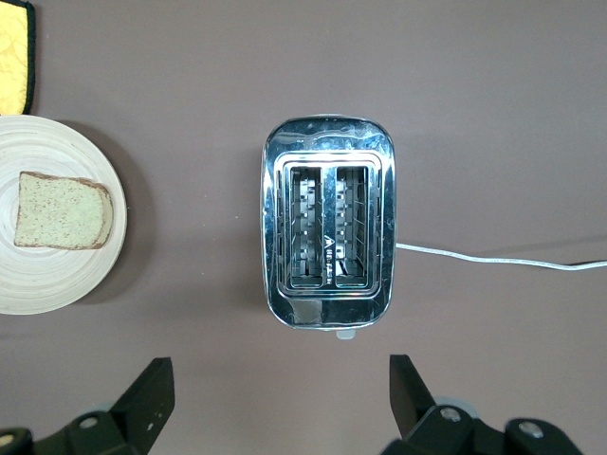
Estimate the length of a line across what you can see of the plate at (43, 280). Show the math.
Real span ≈ 28.4 cm
Edges: (63, 124), (63, 306)
Span in pixels = 306 - 124 = 182 px
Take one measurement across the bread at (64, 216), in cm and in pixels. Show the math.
Real span ≈ 11.5 cm
Edges: (62, 249), (67, 177)
Span in pixels = √((67 - 62)² + (249 - 177)²) = 72 px
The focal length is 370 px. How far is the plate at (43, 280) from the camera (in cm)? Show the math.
Depth = focal length × real span / span in pixels = 370 × 28.4 / 182 = 57.7 cm
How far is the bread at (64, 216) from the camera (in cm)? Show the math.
Depth = focal length × real span / span in pixels = 370 × 11.5 / 72 = 59.1 cm
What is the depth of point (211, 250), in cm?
60.3
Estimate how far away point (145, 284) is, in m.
0.61
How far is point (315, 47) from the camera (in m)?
0.57
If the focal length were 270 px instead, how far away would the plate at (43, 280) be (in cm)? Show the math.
Depth = focal length × real span / span in pixels = 270 × 28.4 / 182 = 42.1 cm
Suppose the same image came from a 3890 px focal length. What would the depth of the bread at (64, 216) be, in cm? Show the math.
Depth = focal length × real span / span in pixels = 3890 × 11.5 / 72 = 621.3 cm
